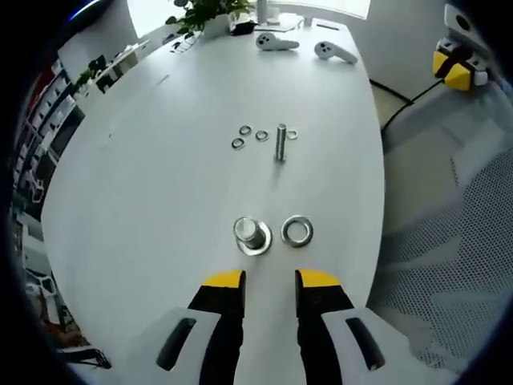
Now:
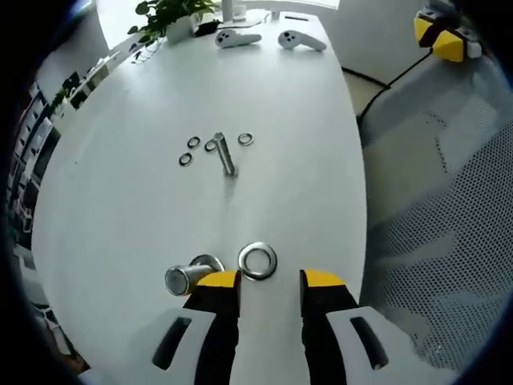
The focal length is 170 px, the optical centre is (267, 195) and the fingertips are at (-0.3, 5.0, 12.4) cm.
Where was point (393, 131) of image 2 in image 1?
[410, 142]
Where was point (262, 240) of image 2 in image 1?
[303, 215]
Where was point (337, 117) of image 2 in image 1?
[364, 127]
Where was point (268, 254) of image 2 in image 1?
[306, 226]
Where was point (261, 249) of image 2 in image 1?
[301, 222]
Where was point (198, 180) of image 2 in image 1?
[248, 164]
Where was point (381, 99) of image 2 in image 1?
[404, 114]
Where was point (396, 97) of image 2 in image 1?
[417, 113]
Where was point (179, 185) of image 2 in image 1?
[230, 166]
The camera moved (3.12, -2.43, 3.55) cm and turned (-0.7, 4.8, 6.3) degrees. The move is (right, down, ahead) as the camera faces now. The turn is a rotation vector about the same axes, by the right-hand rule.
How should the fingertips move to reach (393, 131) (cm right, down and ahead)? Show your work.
In image 1: (410, 142)
Lens distortion: too large to triangulate
Depth by eye ≈ 17.0 cm
Right of the camera ≈ 17.0 cm
Down from the camera ≈ -8.6 cm
Offset = (right, down, depth) - fingertips = (17.0, -8.6, 17.0) - (-0.3, 5.0, 12.4) = (17.3, -13.6, 4.6) cm
Between the fingers? no
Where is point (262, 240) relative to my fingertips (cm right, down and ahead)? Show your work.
In image 1: (303, 215)
Lens distortion: small
With the camera's turn undone = (303, 215) rotated by (0.7, -4.8, -6.3) degrees = (290, 209)
Parallax in y = 209 - 240 = -31 px
Pixels from centre = 209 - 195 = 14 px
Depth = (focal length · move down - pixels from centre · move ahead) / parallax = (170 · (-2.43) - 14 · 3.55) / (-31) = (-413.1 - 49.7) / (-31) = -462.8 / (-31) = 14.9 cm
Right of the camera = (x - centre x) · depth / focal length = (262 - 267) · 14.9 / 170 = -0.4 cm
Down from the camera = (y - centre y) · depth / focal length = (240 - 195) · 14.9 / 170 = 3.9 cm
Offset = (right, down, depth) - fingertips = (-0.4, 3.9, 14.9) - (-0.3, 5.0, 12.4) = (-0.1, -1.1, 2.5) cm
Between the fingers? no
